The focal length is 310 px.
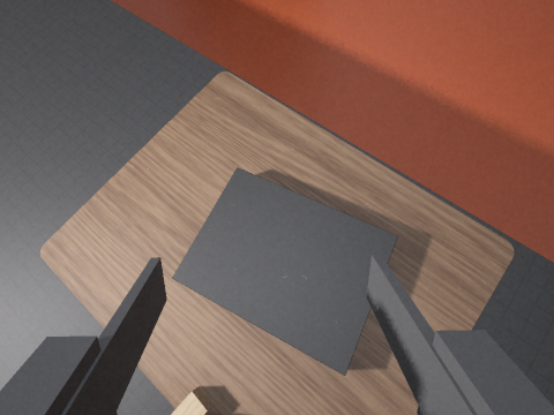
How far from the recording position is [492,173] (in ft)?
3.61

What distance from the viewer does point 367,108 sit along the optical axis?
122.4 cm

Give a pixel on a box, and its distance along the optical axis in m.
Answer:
(287, 266), 0.379 m

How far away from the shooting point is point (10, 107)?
546 millimetres

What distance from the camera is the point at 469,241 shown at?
412 millimetres

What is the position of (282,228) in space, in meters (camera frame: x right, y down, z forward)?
(0.006, 0.026, 0.396)

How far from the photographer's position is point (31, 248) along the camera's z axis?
45.2 centimetres

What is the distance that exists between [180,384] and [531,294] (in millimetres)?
444

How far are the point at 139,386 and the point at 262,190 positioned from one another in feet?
0.95

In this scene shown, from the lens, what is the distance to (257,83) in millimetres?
1306

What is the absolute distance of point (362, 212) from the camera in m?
0.43

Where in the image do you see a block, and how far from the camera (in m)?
(192, 409), 0.347 m

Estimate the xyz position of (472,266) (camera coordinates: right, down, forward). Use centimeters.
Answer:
(25.0, 7.4, 40.2)

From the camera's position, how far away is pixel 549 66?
4.033 feet

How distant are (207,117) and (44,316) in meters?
0.38

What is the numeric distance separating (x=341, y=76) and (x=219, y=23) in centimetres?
66.0
